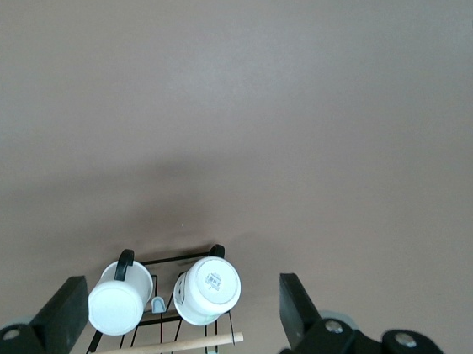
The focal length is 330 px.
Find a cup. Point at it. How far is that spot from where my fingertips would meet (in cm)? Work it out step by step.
Where the fingertips would meet: pixel (184, 280), depth ≈ 16.4 cm
Cup: pixel (120, 295), depth ≈ 48.4 cm
Forward = object depth - fingertip depth = 48.4 - 16.4 = 32.0 cm
Right of the fingertips ≈ -11.6 cm
Down from the fingertips ≈ 14.0 cm
Total distance = √(forward² + right² + down²) = √(32.0² + (-11.6)² + 14.0²) = 36.8 cm
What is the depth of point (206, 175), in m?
0.62
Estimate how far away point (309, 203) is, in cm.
63.2
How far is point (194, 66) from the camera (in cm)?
58.4
